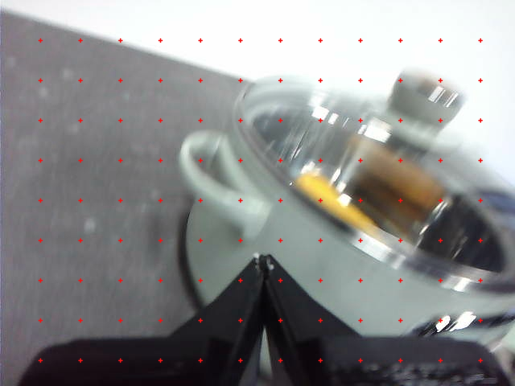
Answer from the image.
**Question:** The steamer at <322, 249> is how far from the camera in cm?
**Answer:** 18.6 cm

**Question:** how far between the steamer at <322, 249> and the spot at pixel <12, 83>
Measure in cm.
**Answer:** 45.1 cm

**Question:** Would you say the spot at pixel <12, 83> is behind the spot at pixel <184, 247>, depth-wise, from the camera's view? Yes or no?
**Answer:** yes

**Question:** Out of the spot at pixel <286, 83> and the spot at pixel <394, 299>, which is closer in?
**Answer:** the spot at pixel <394, 299>

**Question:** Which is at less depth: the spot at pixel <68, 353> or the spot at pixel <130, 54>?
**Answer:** the spot at pixel <68, 353>

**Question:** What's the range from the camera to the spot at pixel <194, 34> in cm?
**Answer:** 72.6 cm

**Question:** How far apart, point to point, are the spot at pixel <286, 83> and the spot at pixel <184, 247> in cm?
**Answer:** 17.4 cm

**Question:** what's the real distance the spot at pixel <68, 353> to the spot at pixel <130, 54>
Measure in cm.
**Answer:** 70.0 cm

